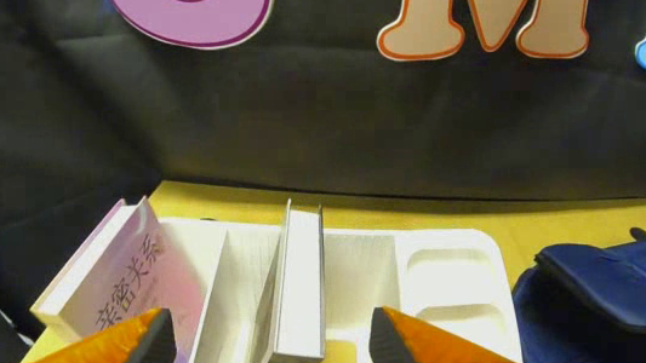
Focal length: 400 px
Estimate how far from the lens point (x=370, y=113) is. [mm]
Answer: 530 mm
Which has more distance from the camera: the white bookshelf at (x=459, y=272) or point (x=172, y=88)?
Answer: Point (x=172, y=88)
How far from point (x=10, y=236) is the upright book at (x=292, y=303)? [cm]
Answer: 61.5 cm
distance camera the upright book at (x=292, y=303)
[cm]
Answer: 21.3 cm
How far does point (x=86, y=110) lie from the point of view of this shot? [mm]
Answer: 528 mm
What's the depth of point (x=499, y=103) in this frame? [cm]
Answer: 51.1 cm
